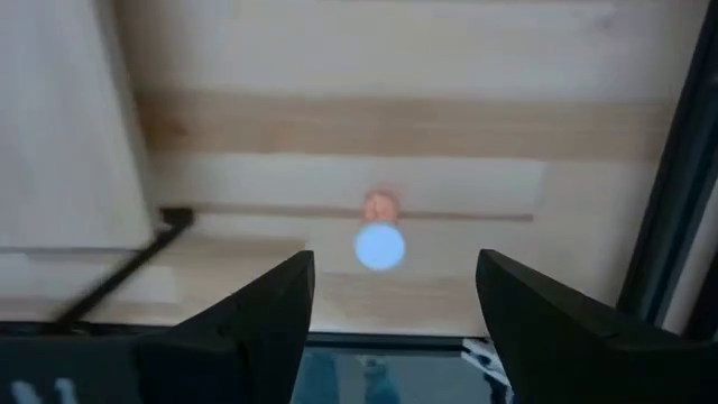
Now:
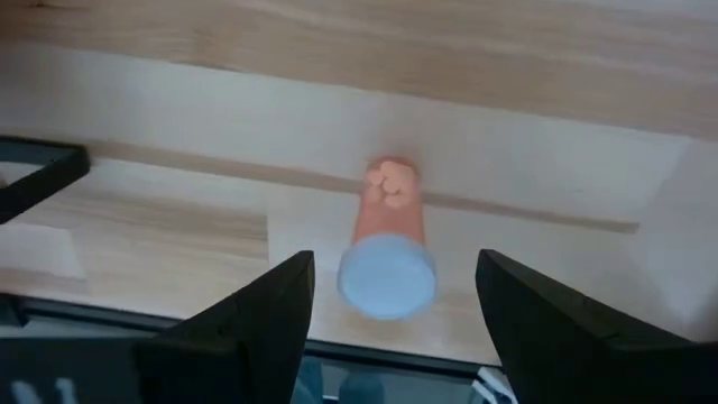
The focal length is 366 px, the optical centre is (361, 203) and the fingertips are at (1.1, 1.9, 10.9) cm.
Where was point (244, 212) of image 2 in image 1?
[289, 239]
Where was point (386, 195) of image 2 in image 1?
[377, 214]
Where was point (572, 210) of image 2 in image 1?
[490, 211]
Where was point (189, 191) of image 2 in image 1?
[256, 229]
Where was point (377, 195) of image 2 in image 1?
[372, 215]
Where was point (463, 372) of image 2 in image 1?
[453, 345]
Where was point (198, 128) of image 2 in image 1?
[262, 189]
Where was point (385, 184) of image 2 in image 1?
[376, 207]
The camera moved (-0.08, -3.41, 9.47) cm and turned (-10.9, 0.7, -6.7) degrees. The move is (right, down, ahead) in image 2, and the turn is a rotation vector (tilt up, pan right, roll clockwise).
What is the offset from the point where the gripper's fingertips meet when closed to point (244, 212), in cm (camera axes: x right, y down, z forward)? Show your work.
Match in image 1: (289, 239)
Lens distortion: small
Corrected for the turn = (289, 239) rotated by (10.9, -0.7, 6.7) degrees = (285, 160)
Disparity in y = 160 − 212 = -52 px
Pixels from centre = 160 − 203 = -43 px
Depth = (focal length × move down − pixels from centre × move ahead) ÷ disparity = (366 × (-3.41) − (-43) × 9.47) ÷ (-52) = (-1248.06 − (-407.21)) ÷ (-52) = -840.85 ÷ (-52) = 16.2 cm
Right of the camera = (x − centre x) × depth ÷ focal length = (244 − 361) × 16.2 ÷ 366 = -5.2 cm
Down from the camera = (y − centre y) × depth ÷ focal length = (212 − 203) × 16.2 ÷ 366 = 0.4 cm
Offset = (right, down, depth) − fingertips = (-5.2, 0.4, 16.2) − (1.1, 1.9, 10.9) = (-6.3, -1.5, 5.3) cm
Between the fingers? no
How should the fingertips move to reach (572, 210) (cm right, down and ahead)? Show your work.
Match in image 1: (490, 211)
Lens distortion: small
Corrected for the turn = (490, 211) rotated by (10.9, -0.7, 6.7) degrees = (489, 156)
Disparity in x = 489 − 572 = -83 px
Pixels from centre = 489 − 361 = 128 px
Depth = (focal length × move right − pixels from centre × move ahead) ÷ disparity = (366 × (-0.08) − 128 × 9.47) ÷ (-83) = (-29.28 − 1212.16) ÷ (-83) = -1241.44 ÷ (-83) = 15.0 cm
Right of the camera = (x − centre x) × depth ÷ focal length = (572 − 361) × 15.0 ÷ 366 = 8.6 cm
Down from the camera = (y − centre y) × depth ÷ focal length = (210 − 203) × 15.0 ÷ 366 = 0.3 cm
Offset = (right, down, depth) − fingertips = (8.6, 0.3, 15.0) − (1.1, 1.9, 10.9) = (7.5, -1.6, 4.1) cm
Between the fingers? no
